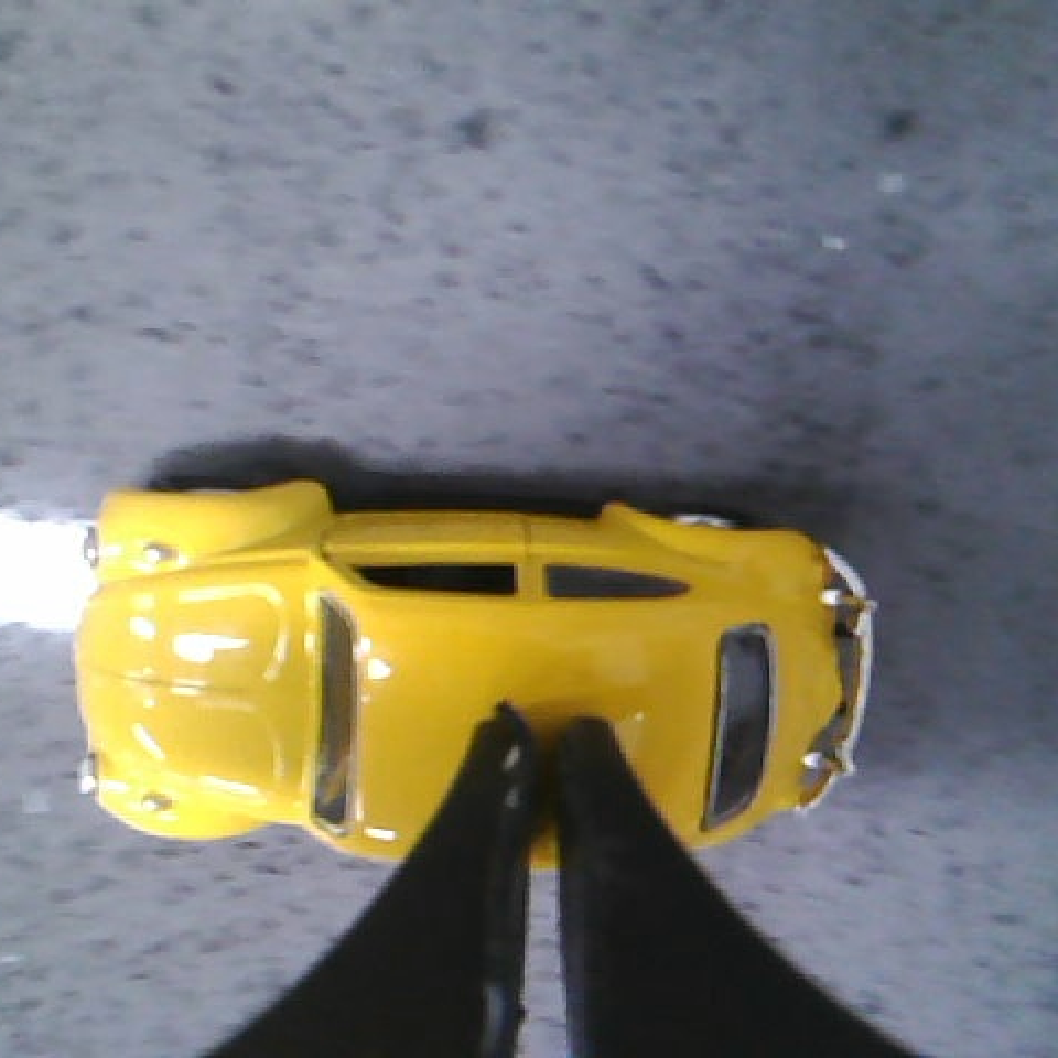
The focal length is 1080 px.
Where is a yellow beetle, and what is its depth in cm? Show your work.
Pixel: (294, 662)
Endpoints: (75, 650), (862, 707)
Apparent span = √((862 − 75)² + (707 − 650)²) = 789 px
True span ≈ 9.9 cm
Distance = focal length × true span ÷ apparent span = 1080 × 9.9 ÷ 789 = 13.6 cm
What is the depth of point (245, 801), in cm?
12.9
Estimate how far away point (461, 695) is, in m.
0.122
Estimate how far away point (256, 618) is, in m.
0.126
